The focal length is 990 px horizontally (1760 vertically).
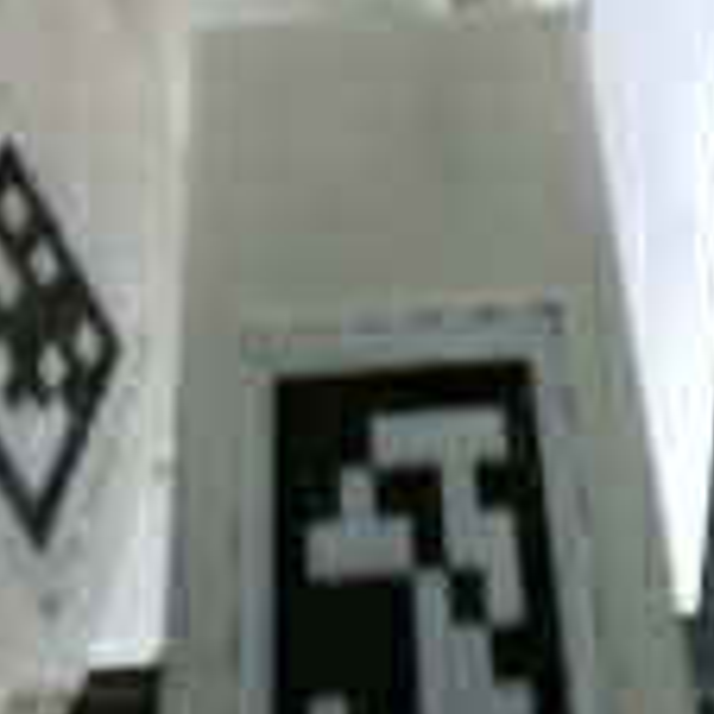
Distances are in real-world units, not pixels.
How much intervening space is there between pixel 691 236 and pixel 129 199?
7.8cm

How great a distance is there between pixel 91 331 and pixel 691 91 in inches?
3.19

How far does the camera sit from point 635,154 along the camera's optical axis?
13.8cm

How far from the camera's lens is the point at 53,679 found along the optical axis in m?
0.107

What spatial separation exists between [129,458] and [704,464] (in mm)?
87

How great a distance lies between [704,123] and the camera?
13.6cm

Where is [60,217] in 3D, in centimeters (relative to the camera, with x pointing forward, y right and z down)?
(11.9, -3.6, -0.9)

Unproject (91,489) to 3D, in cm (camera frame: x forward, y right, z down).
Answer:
(11.6, -3.1, 0.9)

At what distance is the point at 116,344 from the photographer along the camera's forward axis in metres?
0.123

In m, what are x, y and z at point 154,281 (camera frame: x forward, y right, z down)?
(0.131, -0.027, -0.006)

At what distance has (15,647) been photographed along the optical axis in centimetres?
10.4

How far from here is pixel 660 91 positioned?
0.444ft

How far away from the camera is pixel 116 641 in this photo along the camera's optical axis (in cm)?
16.5

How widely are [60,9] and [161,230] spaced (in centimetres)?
2.1

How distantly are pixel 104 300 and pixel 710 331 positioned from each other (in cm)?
8.6

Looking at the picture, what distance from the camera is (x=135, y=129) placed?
13.3 centimetres

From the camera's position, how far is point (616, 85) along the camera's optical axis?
0.135 metres
